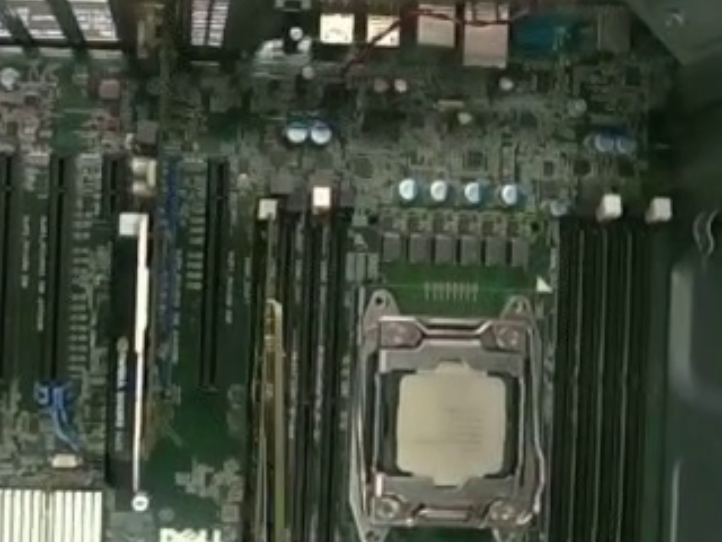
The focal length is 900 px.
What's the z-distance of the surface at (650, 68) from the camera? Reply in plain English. The distance from the camera to the surface at (650, 68) is 38.7cm.
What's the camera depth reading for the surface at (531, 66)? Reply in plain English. The distance from the camera to the surface at (531, 66) is 37.7cm.
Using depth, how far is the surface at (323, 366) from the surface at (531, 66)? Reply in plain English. The surface at (531, 66) lies at a distance from the surface at (323, 366) of about 14.8cm.
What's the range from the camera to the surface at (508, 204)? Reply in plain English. The distance between the lens and the surface at (508, 204) is 36.9cm.
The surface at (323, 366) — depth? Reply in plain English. Along the camera's viewing axis, the surface at (323, 366) is 36.0cm out.
